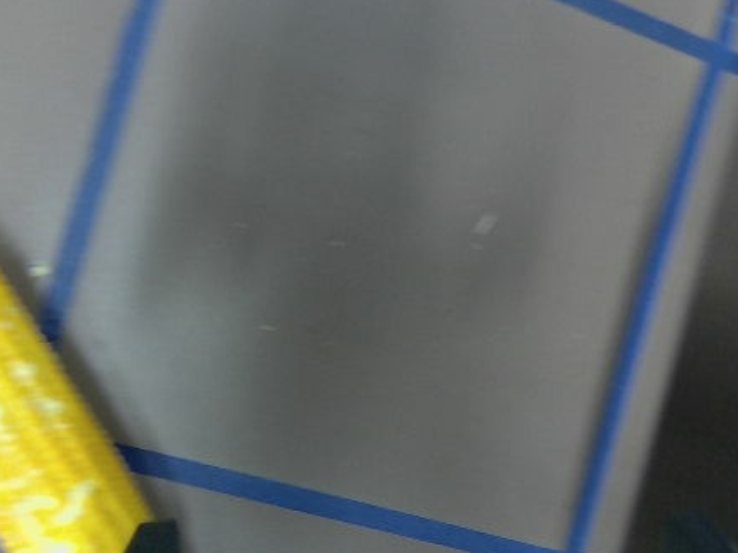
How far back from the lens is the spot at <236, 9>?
30.7 cm
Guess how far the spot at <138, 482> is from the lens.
31.7 cm
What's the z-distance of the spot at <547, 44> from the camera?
33.9 cm
